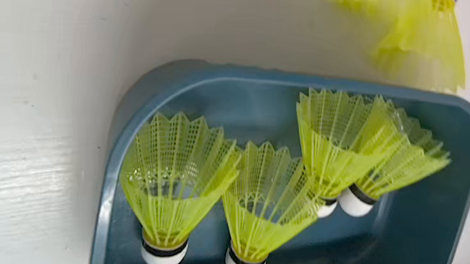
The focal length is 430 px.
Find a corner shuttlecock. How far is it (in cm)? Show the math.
Location: (349, 135)
Edges: (303, 157), (398, 132)
Size in pixels = sqrt((398 - 303)^2 + (157 - 132)^2) = 98 px
Actual size ≈ 6.1 cm
Distance = focal length * actual size / size in pixels = 430 * 6.1 / 98 = 26.8 cm
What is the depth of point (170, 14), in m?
0.228
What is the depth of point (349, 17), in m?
0.287
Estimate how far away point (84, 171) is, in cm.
22.8
